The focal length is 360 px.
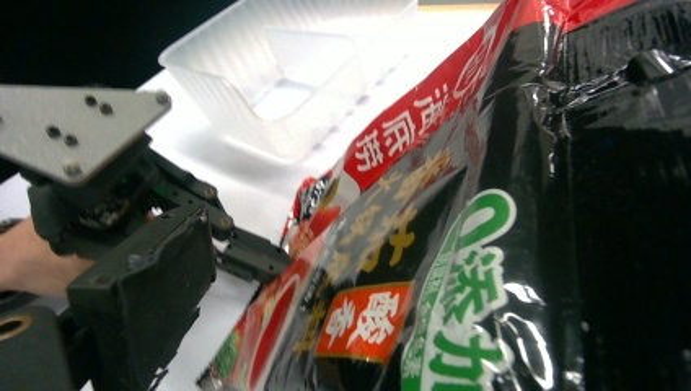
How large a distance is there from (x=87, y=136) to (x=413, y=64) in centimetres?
29.6

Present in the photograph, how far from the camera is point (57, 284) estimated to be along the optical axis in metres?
0.182

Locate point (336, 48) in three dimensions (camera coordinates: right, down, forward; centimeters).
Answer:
(-0.8, -13.3, 32.1)

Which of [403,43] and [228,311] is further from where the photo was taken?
[403,43]

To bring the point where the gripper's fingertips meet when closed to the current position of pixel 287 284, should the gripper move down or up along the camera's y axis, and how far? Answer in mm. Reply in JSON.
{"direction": "down", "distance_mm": 40}

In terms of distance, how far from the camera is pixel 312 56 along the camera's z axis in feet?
1.154

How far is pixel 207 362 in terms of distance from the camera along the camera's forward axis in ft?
0.707

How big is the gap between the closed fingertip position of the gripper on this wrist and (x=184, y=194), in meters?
0.144

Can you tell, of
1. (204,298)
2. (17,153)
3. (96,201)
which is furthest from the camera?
(204,298)

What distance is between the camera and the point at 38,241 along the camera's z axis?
0.178 meters

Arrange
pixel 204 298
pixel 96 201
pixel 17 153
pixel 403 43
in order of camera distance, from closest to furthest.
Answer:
1. pixel 17 153
2. pixel 96 201
3. pixel 204 298
4. pixel 403 43

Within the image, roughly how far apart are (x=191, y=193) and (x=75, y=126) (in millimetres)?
71

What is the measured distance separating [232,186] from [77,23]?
34.70 inches

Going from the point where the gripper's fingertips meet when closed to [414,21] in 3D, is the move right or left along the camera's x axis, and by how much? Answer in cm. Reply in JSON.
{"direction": "right", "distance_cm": 6.2}

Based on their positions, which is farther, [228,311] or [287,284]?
[228,311]

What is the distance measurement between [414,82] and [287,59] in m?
0.142

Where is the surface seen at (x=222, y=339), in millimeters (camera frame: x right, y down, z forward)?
(-77, 91, 222)

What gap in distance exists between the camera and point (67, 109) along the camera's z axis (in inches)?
6.15

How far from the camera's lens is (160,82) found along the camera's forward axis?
20.36 inches

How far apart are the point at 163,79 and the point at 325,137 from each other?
342 mm

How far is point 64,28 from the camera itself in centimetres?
84.9

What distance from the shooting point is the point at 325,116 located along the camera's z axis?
30.5 centimetres

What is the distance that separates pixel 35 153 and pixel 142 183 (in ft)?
0.178

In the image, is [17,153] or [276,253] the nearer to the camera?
[17,153]

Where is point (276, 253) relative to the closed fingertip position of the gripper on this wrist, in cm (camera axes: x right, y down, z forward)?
(-5.0, 2.8, 9.8)

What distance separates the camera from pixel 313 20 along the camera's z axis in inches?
16.84

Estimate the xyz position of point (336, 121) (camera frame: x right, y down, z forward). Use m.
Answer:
(-0.008, -0.067, 0.322)
